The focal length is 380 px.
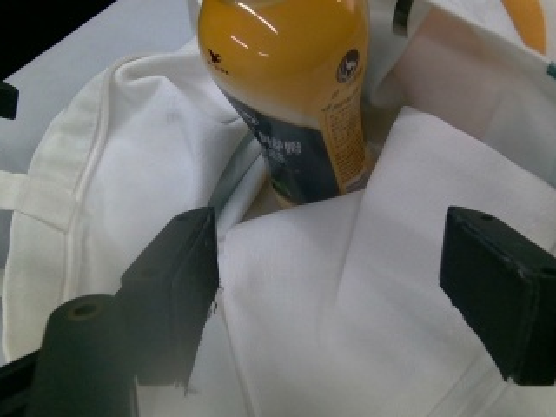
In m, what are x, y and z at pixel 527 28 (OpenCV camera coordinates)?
(0.119, -0.086, 0.174)

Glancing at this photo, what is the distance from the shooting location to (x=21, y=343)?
0.14 metres

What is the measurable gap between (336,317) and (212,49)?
10.9cm

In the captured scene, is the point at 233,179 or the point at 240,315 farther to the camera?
the point at 233,179

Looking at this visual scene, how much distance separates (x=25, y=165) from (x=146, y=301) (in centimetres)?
31.0

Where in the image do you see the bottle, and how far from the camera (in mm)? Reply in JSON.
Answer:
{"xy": [294, 86], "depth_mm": 121}

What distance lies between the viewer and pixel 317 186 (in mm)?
181

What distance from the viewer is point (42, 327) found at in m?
0.15

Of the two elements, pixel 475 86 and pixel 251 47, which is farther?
pixel 475 86

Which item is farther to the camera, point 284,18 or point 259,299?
point 259,299

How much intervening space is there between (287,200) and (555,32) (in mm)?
151

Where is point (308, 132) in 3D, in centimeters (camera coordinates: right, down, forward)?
(1.2, -2.9, 14.4)

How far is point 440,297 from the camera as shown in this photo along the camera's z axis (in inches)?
5.31

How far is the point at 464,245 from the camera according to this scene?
0.284 feet

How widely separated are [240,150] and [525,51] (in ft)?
0.46

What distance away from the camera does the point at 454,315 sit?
0.13 meters

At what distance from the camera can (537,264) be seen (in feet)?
0.22

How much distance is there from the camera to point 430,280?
0.14 meters
